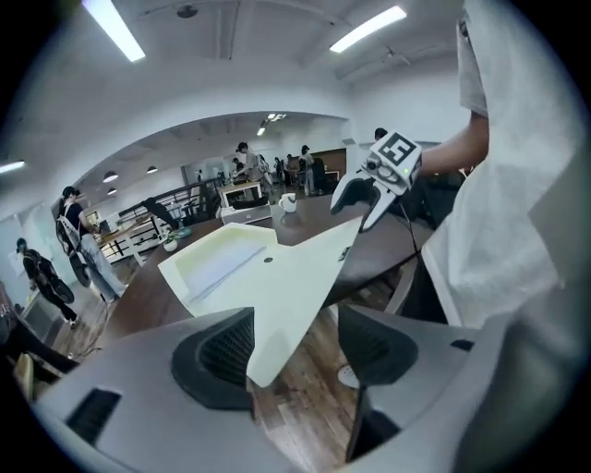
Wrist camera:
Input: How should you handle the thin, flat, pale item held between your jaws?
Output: Grip gently and avoid bending it.
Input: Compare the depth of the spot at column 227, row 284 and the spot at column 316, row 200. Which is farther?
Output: spot at column 316, row 200
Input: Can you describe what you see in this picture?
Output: A gripper's dark-padded jaws are around a pale, flat folder-like item over a dark table, while a person on the right holds another gripper and several people stand around the large room behind.
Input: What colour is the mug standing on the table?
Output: The mug is white.
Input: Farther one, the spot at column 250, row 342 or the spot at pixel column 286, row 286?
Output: spot at pixel column 286, row 286
